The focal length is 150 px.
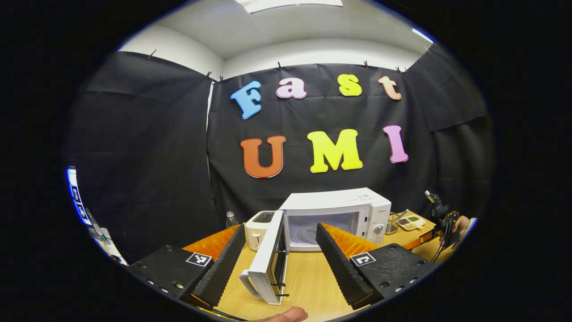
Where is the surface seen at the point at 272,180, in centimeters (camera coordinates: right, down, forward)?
(-6.5, 12.3, 86.9)

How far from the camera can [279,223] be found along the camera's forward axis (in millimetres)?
340

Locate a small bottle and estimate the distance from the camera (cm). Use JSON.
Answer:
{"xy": [230, 219], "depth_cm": 47.6}

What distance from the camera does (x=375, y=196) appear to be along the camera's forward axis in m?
0.455

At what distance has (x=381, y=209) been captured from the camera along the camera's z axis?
35.8cm

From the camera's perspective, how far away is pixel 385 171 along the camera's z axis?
0.722 m

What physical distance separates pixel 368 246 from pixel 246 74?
1.312 metres

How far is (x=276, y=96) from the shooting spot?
0.918 meters

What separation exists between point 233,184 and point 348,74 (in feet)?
4.110

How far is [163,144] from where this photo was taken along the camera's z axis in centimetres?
60.4

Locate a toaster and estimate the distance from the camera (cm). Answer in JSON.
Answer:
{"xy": [258, 228], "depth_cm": 46.4}

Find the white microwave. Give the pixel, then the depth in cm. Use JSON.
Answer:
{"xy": [339, 210], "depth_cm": 41.3}

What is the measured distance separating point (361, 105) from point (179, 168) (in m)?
1.261

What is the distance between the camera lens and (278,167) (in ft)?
2.860

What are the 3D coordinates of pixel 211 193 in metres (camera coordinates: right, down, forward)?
(-0.480, 0.232, 0.851)

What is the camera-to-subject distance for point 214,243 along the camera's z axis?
0.096m

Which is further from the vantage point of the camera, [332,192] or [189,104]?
[189,104]

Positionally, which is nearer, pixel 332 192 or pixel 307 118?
pixel 332 192

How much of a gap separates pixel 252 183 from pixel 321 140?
0.522 m
